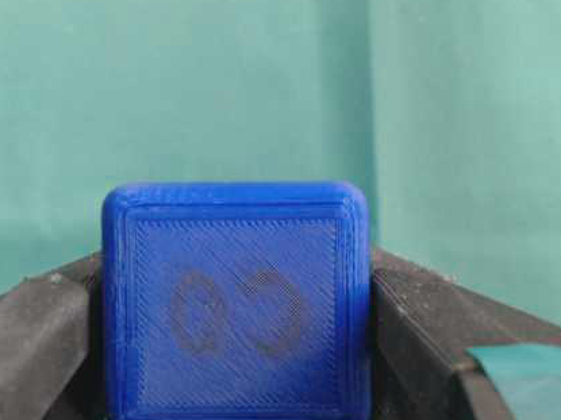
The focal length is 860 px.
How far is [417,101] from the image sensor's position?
1.465 ft

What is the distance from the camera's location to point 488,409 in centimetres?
9.4

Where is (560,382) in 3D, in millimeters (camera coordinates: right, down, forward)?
(31, 19, 96)

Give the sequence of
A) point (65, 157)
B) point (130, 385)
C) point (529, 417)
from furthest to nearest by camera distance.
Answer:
point (65, 157), point (130, 385), point (529, 417)

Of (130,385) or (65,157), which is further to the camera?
(65,157)

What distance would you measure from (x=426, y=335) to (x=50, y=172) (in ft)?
1.10

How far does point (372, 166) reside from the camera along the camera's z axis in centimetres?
43.6

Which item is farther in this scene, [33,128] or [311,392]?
[33,128]

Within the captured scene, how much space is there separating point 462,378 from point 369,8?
37.8cm

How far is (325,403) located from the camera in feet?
0.45

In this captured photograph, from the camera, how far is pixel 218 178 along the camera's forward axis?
428 millimetres

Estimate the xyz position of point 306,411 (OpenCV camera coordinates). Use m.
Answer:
(0.004, 0.032, 0.136)

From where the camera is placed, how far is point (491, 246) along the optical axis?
0.43 metres

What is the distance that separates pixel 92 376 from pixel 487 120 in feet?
1.12

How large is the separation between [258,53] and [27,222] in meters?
0.15

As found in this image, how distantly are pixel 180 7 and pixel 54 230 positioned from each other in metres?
0.13

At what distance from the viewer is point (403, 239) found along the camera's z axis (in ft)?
1.40

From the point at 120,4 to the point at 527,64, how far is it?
0.21 m

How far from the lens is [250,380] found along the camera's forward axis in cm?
13.6

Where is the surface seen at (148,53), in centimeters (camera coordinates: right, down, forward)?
(-6.8, -8.1, 44.1)

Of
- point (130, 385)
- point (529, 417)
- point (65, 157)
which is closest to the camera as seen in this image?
point (529, 417)

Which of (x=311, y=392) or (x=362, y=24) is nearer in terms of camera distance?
(x=311, y=392)

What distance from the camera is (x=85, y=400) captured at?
0.14 meters
